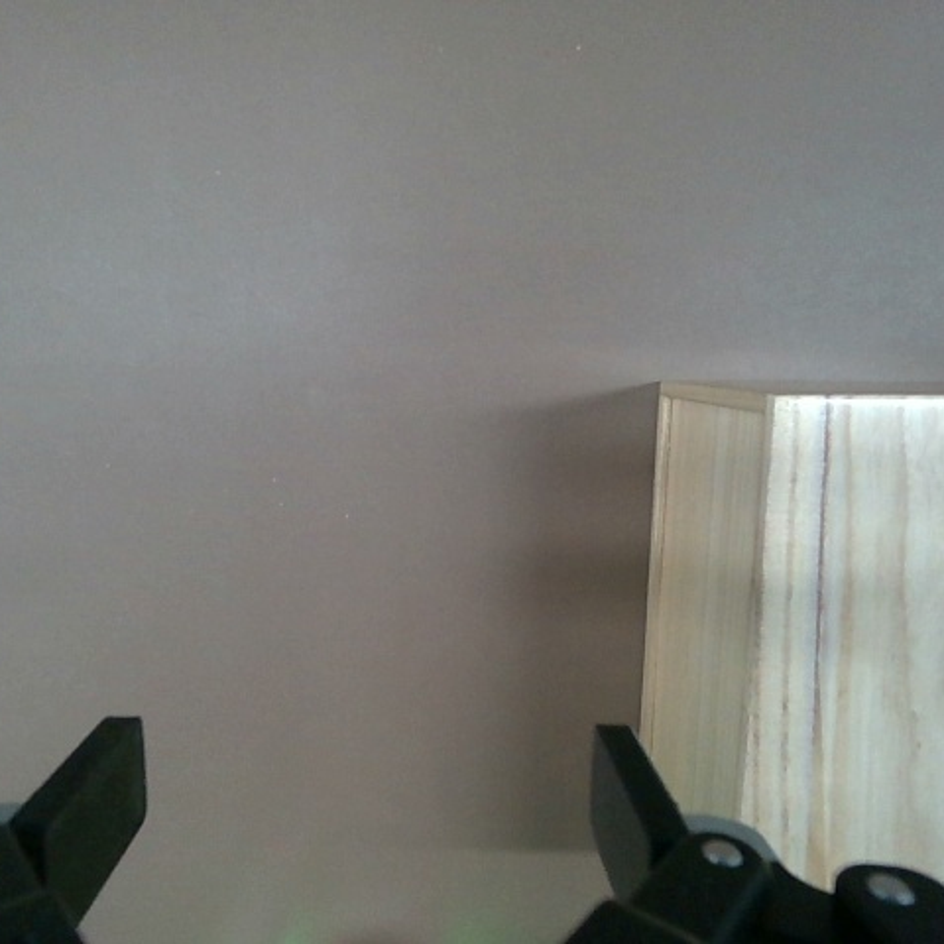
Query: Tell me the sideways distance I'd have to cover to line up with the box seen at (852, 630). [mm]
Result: 247 mm right.
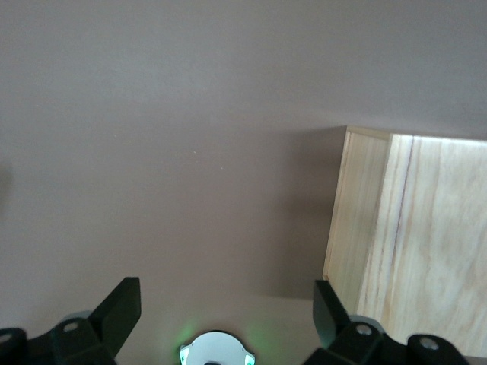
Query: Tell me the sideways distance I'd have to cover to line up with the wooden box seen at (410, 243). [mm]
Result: 252 mm right.
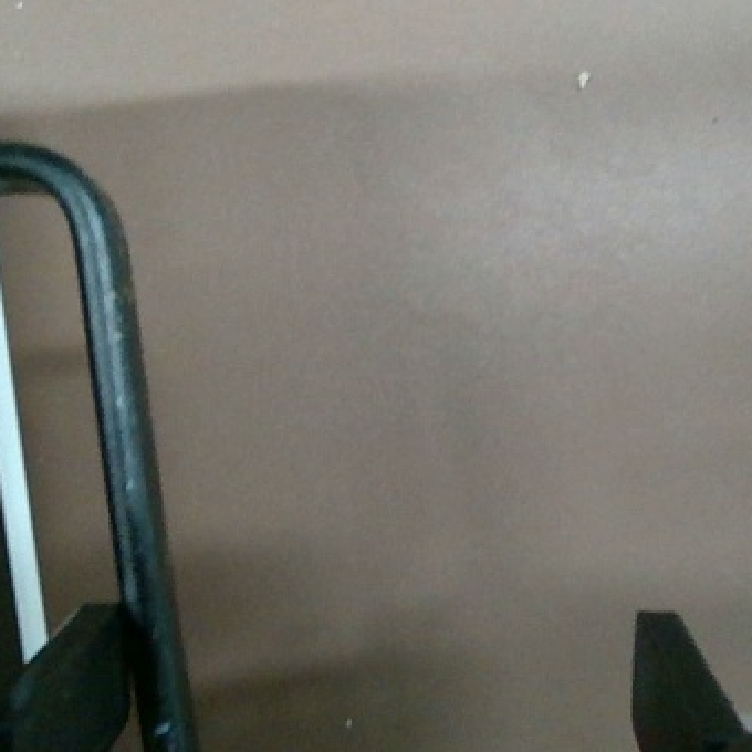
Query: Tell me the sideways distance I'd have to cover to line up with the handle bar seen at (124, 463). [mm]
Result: 42 mm left.
